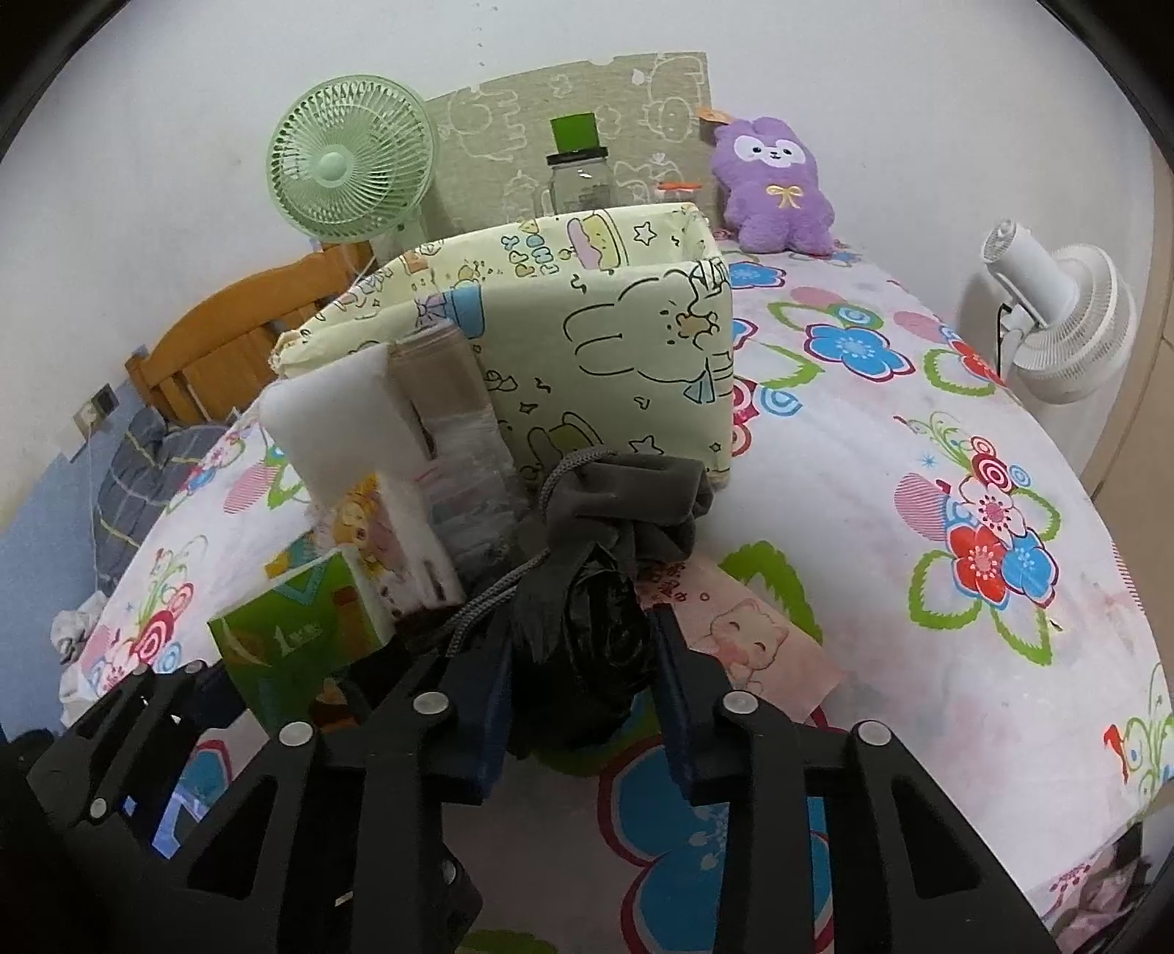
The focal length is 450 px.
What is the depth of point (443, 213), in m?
0.57
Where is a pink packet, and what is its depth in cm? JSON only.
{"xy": [768, 657], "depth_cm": 12.5}
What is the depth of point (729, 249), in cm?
45.5
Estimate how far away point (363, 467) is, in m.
0.17
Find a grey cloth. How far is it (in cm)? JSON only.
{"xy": [637, 505], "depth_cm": 14.2}
